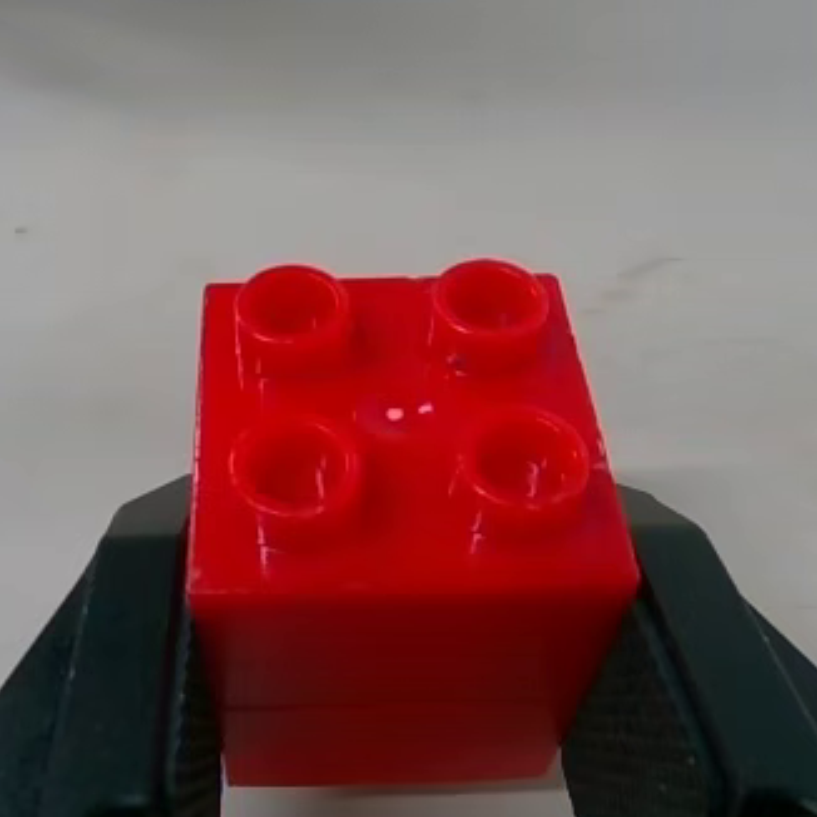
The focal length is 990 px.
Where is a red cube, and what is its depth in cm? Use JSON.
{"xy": [409, 575], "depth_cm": 6.8}
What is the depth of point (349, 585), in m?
0.067
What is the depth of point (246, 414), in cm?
7.7
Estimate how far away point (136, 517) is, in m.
0.080
